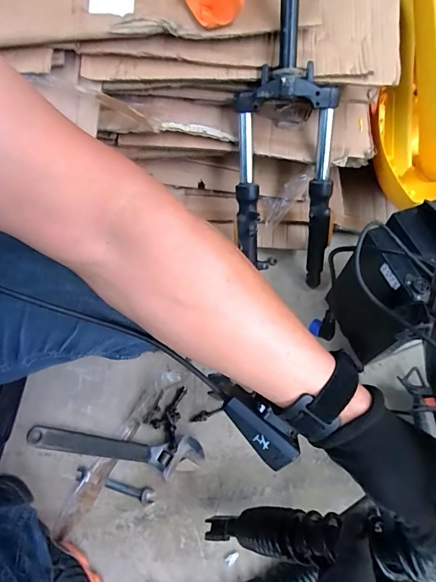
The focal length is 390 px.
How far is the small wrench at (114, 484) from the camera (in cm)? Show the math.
Edges: (76, 476), (153, 496)
Actual size across the view: about 13.1 cm
Size in the image = sqrt((153 - 76)^2 + (496 - 476)^2) = 80 px
Depth = focal length * actual size / size in the image = 390 * 13.1 / 80 = 63.9 cm
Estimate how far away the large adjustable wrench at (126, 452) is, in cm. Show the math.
Edges: (29, 444), (205, 457)
Actual size across the view: about 29.7 cm
Size in the image = sqrt((205 - 29)^2 + (457 - 444)^2) = 176 px
Depth = focal length * actual size / size in the image = 390 * 29.7 / 176 = 65.8 cm
